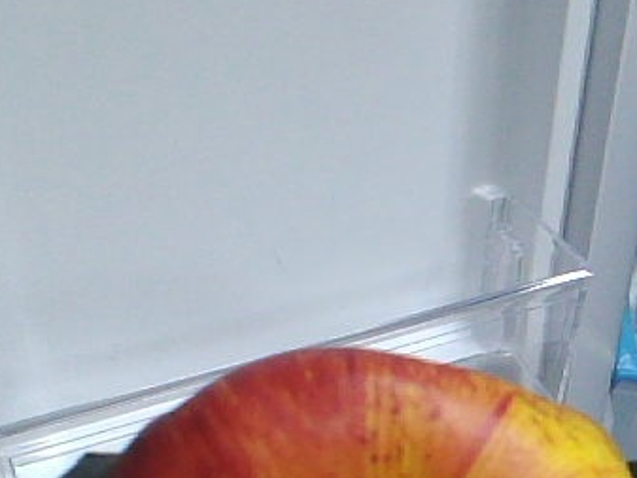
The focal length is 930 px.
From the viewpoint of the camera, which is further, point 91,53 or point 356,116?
point 356,116

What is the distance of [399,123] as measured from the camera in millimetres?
463

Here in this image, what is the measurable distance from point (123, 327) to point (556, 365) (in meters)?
0.241

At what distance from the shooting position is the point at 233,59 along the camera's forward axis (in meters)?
0.410

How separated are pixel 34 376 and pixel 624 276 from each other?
1.130ft

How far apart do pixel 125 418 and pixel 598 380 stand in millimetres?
316

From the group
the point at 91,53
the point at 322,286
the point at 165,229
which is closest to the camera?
the point at 91,53

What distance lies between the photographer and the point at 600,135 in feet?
1.641

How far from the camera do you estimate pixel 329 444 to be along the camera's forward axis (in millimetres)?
94

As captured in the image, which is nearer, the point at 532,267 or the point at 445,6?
the point at 445,6

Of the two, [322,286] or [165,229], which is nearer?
[165,229]

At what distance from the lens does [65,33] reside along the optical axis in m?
0.371

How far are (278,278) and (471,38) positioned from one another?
0.497ft

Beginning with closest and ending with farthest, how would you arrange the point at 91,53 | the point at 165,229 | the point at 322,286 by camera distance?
the point at 91,53 → the point at 165,229 → the point at 322,286

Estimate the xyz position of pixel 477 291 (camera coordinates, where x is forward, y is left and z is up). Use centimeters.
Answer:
(53.8, -9.2, -3.1)

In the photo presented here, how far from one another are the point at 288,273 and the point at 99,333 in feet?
0.317

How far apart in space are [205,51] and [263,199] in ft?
0.256

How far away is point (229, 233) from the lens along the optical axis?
448 millimetres

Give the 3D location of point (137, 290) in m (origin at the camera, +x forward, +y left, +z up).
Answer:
(0.438, 0.083, -0.024)

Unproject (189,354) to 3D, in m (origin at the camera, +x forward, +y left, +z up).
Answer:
(0.470, 0.064, -0.058)

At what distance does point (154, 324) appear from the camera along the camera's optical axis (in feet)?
1.478

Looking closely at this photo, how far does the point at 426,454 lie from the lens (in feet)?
0.308

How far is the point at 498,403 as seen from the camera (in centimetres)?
9.7
